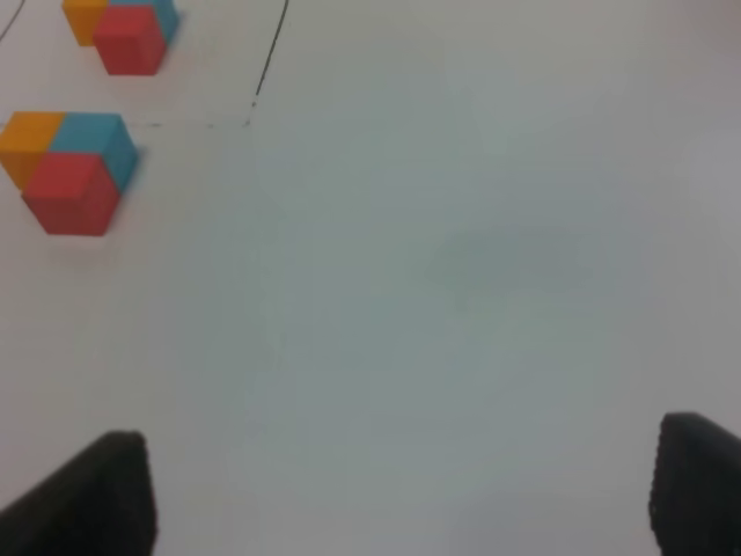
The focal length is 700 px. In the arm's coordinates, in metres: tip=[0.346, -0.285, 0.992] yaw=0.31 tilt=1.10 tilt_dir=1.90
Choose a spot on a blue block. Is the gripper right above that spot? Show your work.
Blue block: pixel (98, 133)
Spot straight below the gripper: below the picture
Offset right in the picture ≈ -0.179 m
Offset up in the picture ≈ 0.324 m
Picture right, in the arm's axes = (cos(yaw), sin(yaw)) = (cos(0.31), sin(0.31)) = (0.952, 0.305)
Picture up, in the arm's axes = (-sin(yaw), cos(yaw)) = (-0.305, 0.952)
Move = offset right · picture right + offset up · picture up = -0.179 · (0.952, 0.305) + 0.324 · (-0.305, 0.952) = (-0.269, 0.254) m
Target = tip + move = (0.346, -0.285) + (-0.269, 0.254) = (0.077, -0.031) m
Distance to move = √((-0.269)² + 0.254²) = 0.370 m
Lined up (within 0.02 m)? 0.370 ≥ 0.02, so no
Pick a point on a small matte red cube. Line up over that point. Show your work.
Small matte red cube: pixel (71, 194)
Spot straight below the gripper: below the picture
Offset right in the picture ≈ -0.184 m
Offset up in the picture ≈ 0.269 m
Picture right, in the arm's axes = (cos(yaw), sin(yaw)) = (cos(0.31), sin(0.31)) = (0.952, 0.305)
Picture up, in the arm's axes = (-sin(yaw), cos(yaw)) = (-0.305, 0.952)
Move = offset right · picture right + offset up · picture up = -0.184 · (0.952, 0.305) + 0.269 · (-0.305, 0.952) = (-0.257, 0.200) m
Target = tip + move = (0.346, -0.285) + (-0.257, 0.200) = (0.089, -0.085) m
Distance to move = √((-0.257)² + 0.200²) = 0.326 m
Lined up already (within 0.02 m)? 0.326 ≥ 0.02, so no
